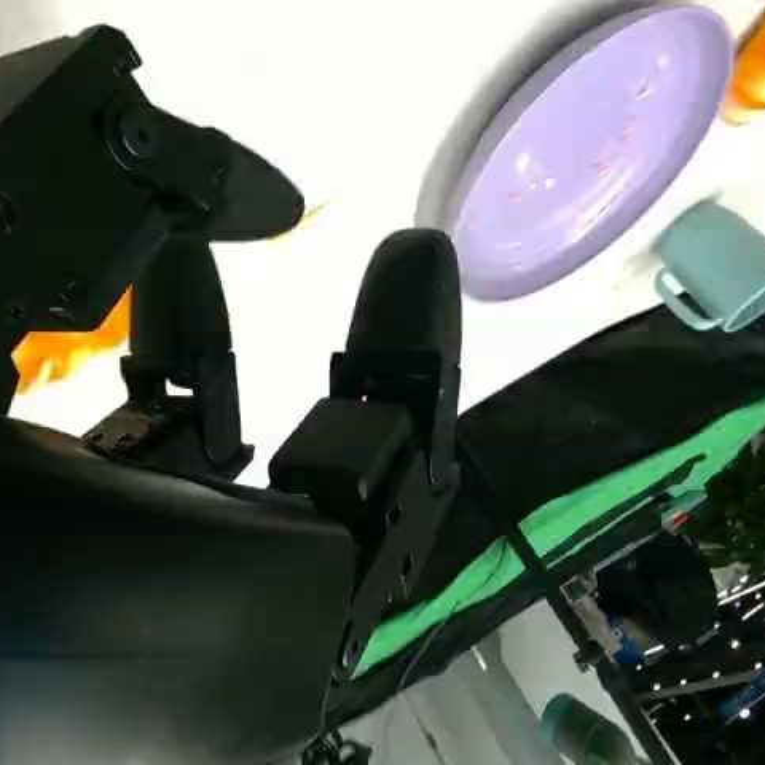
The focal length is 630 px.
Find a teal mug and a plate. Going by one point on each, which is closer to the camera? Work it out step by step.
Teal mug: pixel (719, 263), depth ≈ 51.4 cm
Plate: pixel (584, 144), depth ≈ 36.9 cm
Comparison: 36.9 < 51.4
Closer to the camera: plate
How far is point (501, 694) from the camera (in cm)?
150.6
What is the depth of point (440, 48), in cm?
25.8
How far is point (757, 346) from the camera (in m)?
0.975
